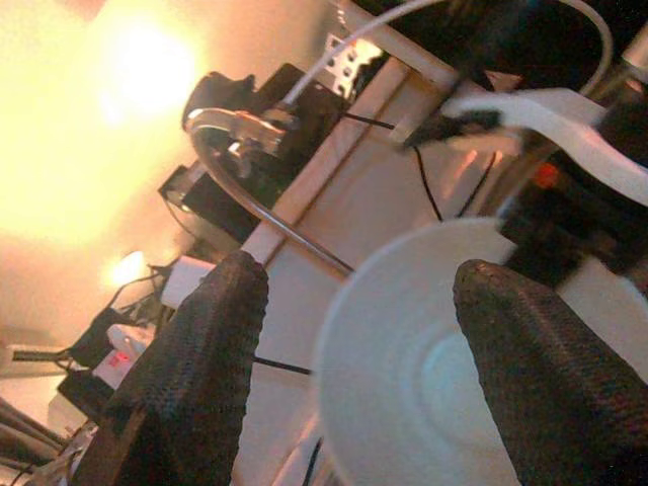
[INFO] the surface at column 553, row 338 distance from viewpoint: 2.6 inches
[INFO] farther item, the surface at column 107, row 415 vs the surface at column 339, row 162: the surface at column 339, row 162
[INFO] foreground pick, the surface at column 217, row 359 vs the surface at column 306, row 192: the surface at column 217, row 359
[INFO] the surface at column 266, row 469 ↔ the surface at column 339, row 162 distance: 16.9 inches
